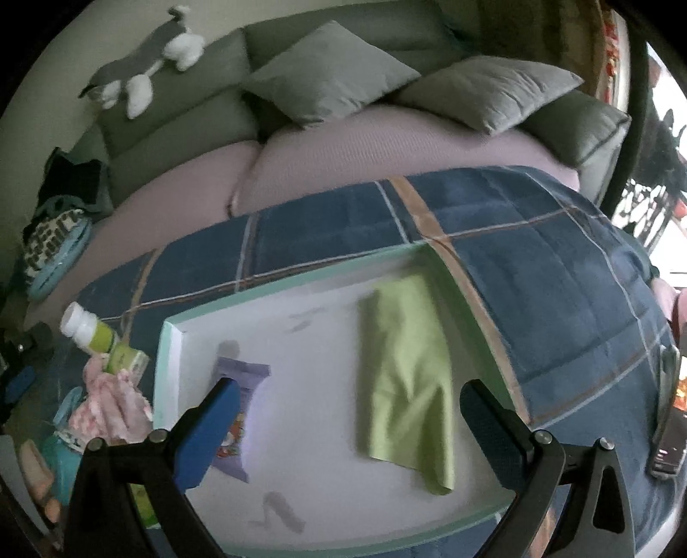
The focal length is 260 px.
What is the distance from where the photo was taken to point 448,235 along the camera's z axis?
0.895 feet

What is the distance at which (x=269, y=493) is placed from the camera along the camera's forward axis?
0.16m

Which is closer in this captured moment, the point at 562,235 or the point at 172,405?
the point at 172,405

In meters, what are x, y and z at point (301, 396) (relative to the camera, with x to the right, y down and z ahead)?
(-0.038, 0.076, 0.201)

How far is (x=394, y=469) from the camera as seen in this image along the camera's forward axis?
0.16 metres

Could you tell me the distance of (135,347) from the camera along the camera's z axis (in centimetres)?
26.2

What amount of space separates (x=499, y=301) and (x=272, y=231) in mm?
281

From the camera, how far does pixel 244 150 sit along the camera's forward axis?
2.237 feet

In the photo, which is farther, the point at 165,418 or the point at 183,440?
the point at 165,418

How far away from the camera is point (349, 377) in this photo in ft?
0.67

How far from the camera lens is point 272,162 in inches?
19.30

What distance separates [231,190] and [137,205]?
16.46 inches

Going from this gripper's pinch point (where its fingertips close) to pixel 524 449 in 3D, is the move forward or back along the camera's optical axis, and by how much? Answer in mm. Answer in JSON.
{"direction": "back", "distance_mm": 73}

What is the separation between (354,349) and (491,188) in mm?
295

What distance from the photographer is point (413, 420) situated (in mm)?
171

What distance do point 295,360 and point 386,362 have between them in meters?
0.08

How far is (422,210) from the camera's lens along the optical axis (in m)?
0.30

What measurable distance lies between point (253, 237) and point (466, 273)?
0.27 metres

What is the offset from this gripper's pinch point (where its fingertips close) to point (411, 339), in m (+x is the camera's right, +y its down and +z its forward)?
(0.047, -0.008, 0.069)

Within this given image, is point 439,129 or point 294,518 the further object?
point 439,129

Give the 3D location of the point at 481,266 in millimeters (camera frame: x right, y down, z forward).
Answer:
(134, -36, 241)

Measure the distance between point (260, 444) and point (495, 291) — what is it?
247 millimetres

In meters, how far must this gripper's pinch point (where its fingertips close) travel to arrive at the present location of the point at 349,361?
0.08

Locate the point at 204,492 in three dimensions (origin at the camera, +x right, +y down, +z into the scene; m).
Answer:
(-0.125, 0.166, 0.160)

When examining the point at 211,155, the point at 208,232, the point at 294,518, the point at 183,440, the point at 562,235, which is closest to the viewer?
the point at 183,440

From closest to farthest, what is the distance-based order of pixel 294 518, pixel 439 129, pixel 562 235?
pixel 294 518 → pixel 562 235 → pixel 439 129

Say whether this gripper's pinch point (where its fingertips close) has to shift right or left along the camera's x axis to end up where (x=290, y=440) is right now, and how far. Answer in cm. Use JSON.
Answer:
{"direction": "left", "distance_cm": 4.6}
